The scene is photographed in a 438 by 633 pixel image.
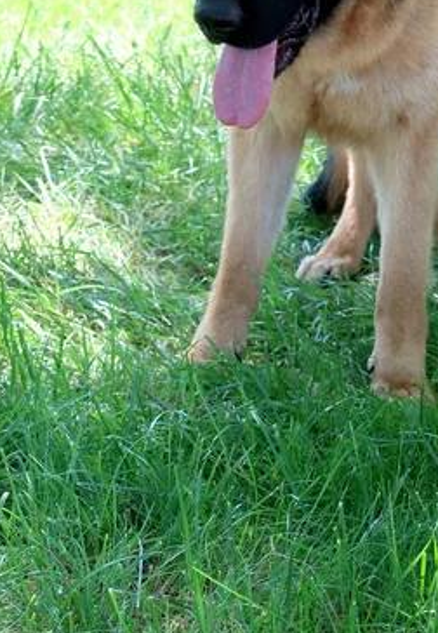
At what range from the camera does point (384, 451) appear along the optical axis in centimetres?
316

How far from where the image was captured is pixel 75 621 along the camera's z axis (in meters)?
2.66

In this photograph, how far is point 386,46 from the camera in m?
3.49

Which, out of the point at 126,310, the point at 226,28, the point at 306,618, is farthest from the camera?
the point at 126,310

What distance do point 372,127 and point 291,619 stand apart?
5.31ft

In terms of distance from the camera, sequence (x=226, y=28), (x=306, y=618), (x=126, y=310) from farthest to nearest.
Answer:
(x=126, y=310) → (x=226, y=28) → (x=306, y=618)

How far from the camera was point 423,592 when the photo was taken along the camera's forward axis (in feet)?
8.49

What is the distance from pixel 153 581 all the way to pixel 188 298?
1514mm

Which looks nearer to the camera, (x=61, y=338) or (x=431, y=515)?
(x=431, y=515)

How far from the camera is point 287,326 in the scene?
13.2 feet

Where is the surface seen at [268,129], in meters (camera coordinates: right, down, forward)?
(0.15, -0.56, 3.79)

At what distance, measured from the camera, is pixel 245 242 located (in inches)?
153

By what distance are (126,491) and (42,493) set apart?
196 millimetres

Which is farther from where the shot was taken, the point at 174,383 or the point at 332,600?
the point at 174,383

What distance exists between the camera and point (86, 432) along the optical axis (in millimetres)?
3161

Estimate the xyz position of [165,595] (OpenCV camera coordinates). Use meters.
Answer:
(-0.11, 0.60, 2.74)

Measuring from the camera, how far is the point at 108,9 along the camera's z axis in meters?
6.05

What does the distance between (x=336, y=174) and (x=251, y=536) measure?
2.15m

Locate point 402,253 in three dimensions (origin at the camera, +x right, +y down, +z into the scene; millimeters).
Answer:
(546, -189, 3767)

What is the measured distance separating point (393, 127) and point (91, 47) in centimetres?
244

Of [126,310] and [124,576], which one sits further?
[126,310]

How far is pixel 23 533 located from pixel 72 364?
0.86 metres

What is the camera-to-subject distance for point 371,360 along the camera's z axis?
3.78 metres
